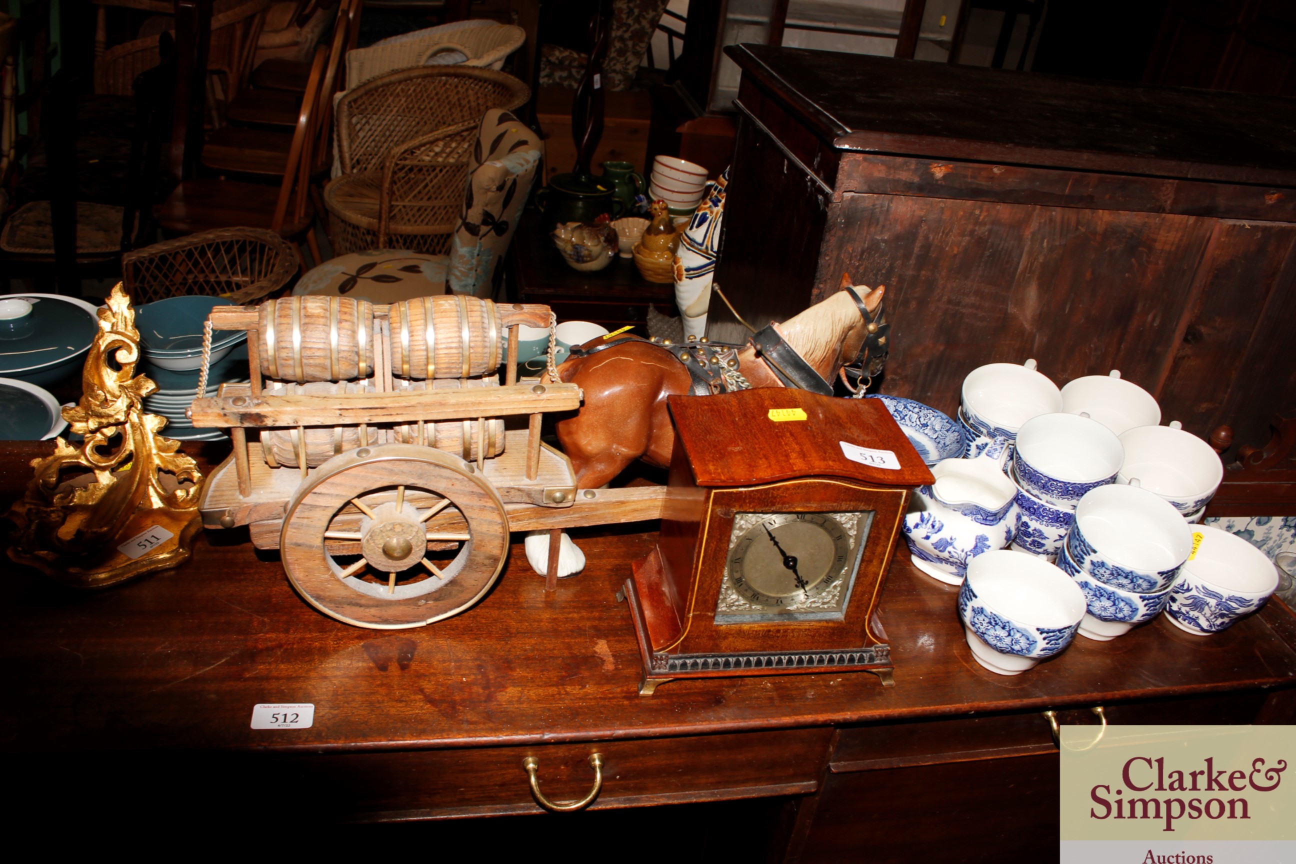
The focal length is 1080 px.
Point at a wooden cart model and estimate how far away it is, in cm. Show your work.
Pixel: (393, 454)
Edges: (195, 403), (657, 516)
Apparent size = √((657 - 195)² + (516 - 403)²) = 476 px
Physical size ≈ 35.0 cm
Depth = focal length × physical size / apparent size = 1080 × 35.0 / 476 = 79.4 cm
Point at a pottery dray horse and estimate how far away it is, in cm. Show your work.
Pixel: (661, 375)
Edges: (557, 431), (881, 318)
Apparent size = √((881 - 557)² + (431 - 318)²) = 343 px
Physical size ≈ 30.2 cm
Depth = focal length × physical size / apparent size = 1080 × 30.2 / 343 = 95.1 cm
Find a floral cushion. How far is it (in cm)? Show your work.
Pixel: (493, 200)
Edges: (467, 293), (515, 117)
Apparent size = √((515 - 467)² + (293 - 117)²) = 182 px
Physical size ≈ 28.1 cm
Depth = focal length × physical size / apparent size = 1080 × 28.1 / 182 = 166.7 cm
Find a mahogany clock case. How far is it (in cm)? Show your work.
Pixel: (770, 483)
Edges: (651, 675), (861, 400)
Apparent size = √((861 - 651)² + (675 - 400)²) = 346 px
Physical size ≈ 26.4 cm
Depth = focal length × physical size / apparent size = 1080 × 26.4 / 346 = 82.4 cm
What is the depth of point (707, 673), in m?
0.851
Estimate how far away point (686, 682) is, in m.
0.865
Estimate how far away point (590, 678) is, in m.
0.856
